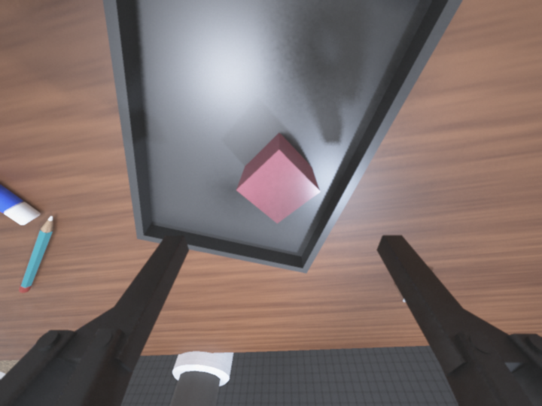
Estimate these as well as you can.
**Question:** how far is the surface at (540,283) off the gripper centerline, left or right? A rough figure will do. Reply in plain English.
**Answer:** Around 26 cm to the right.

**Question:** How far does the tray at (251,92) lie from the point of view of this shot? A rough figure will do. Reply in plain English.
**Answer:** Roughly 11 cm from the viewpoint.

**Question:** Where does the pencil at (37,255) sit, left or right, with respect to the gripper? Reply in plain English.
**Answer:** I'm going with left.

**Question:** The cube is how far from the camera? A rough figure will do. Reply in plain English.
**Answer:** 11 cm, roughly.

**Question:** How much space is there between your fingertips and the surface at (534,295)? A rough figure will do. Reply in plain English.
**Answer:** 30 cm away.

